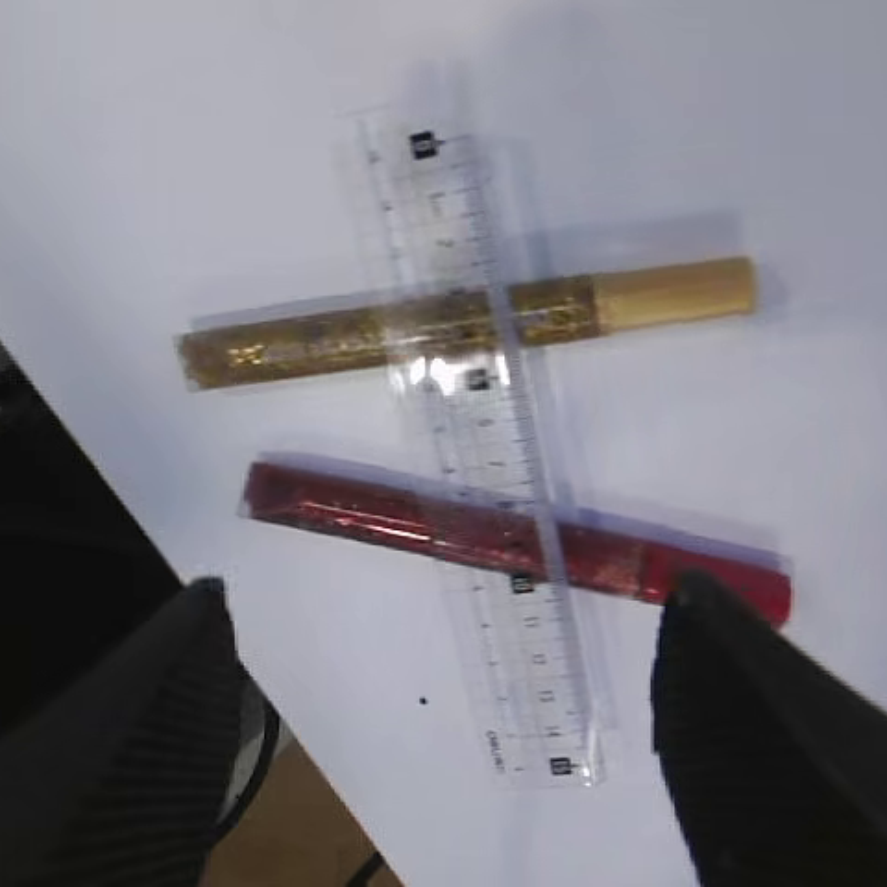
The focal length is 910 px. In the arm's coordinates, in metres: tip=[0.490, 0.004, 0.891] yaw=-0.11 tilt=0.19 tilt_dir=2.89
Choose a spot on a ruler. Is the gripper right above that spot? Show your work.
Ruler: pixel (481, 446)
Where the gripper would land: (506, 377)
Gap right in the picture ≈ -0.005 m
Gap up in the picture ≈ -0.018 m
Picture right, in the arm's axes = (cos(yaw), sin(yaw)) = (cos(-0.11), sin(-0.11)) = (0.994, -0.110)
Picture up, in the arm's axes = (-sin(yaw), cos(yaw)) = (0.110, 0.994)
Move = gap right · picture right + gap up · picture up = -0.005 · (0.994, -0.110) + (-0.018) · (0.110, 0.994) = (-0.007, -0.017) m
New position = tip + move = (0.490, 0.004) + (-0.007, -0.017) = (0.483, -0.013) m
Length of the move = √((-0.007)² + (-0.017)²) = 0.018 m
Lined up (within 0.02 m)? 0.018 < 0.02, so yes
